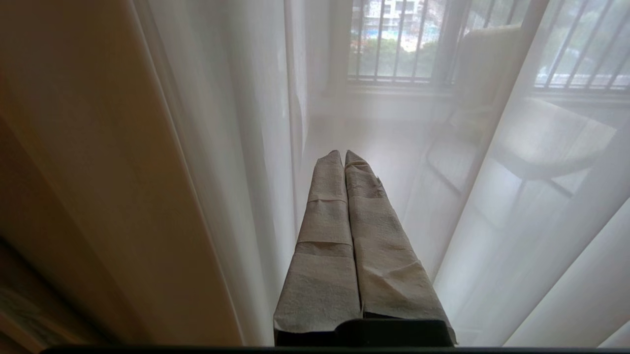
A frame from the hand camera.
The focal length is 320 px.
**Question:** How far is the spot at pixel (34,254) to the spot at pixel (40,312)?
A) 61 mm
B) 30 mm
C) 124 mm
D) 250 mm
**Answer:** C) 124 mm

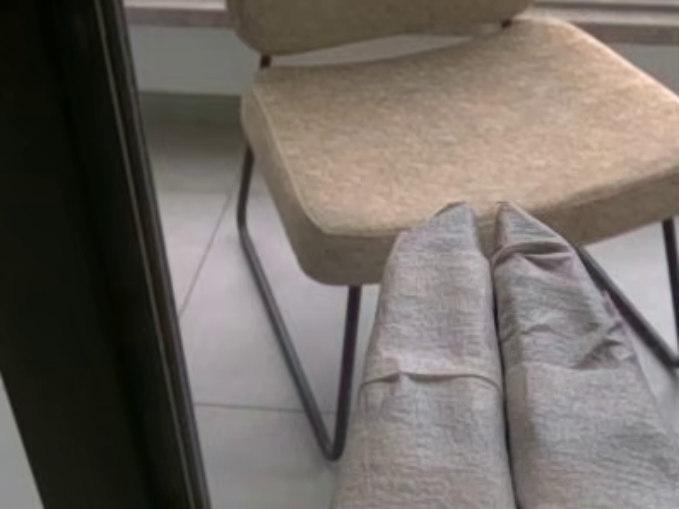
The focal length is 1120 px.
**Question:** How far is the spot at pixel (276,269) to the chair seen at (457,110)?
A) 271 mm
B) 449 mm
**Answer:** B) 449 mm

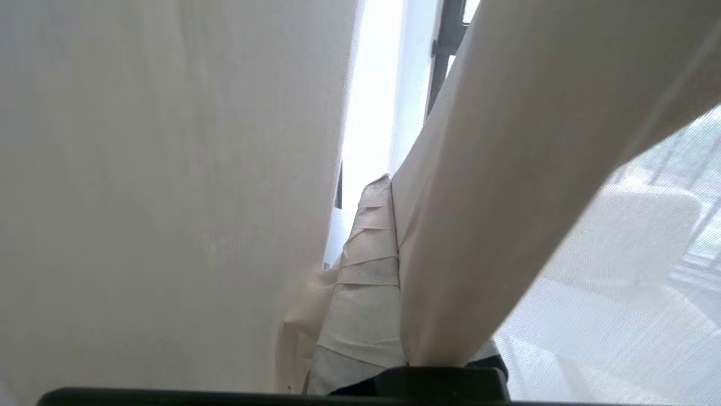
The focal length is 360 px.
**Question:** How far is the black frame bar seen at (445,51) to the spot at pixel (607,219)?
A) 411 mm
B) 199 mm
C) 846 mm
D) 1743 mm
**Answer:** C) 846 mm

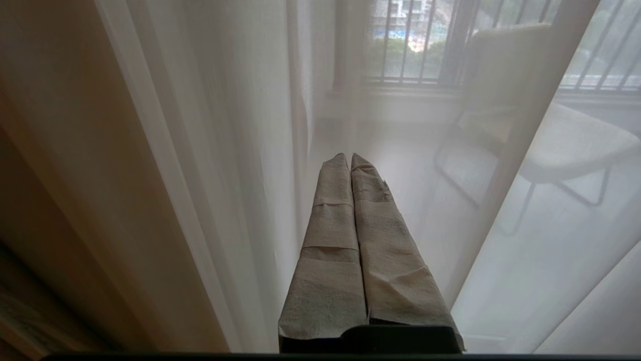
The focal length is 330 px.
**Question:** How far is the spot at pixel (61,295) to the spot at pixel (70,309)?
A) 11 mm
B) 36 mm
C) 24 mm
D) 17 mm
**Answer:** B) 36 mm

